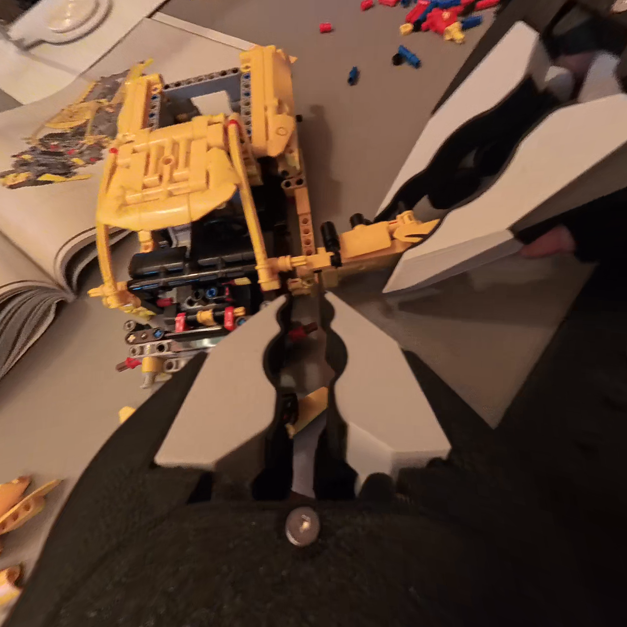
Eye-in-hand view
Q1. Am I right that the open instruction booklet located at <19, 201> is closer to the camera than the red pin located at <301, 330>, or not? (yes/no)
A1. no

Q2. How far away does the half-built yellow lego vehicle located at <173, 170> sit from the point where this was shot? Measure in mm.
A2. approximately 141 millimeters

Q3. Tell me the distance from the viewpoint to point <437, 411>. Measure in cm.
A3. approximately 7.5 centimeters

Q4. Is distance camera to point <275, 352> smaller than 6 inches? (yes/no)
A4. yes

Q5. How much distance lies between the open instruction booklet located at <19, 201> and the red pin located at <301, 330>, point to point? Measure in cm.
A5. approximately 23.0 centimeters

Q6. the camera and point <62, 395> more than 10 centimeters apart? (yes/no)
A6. yes

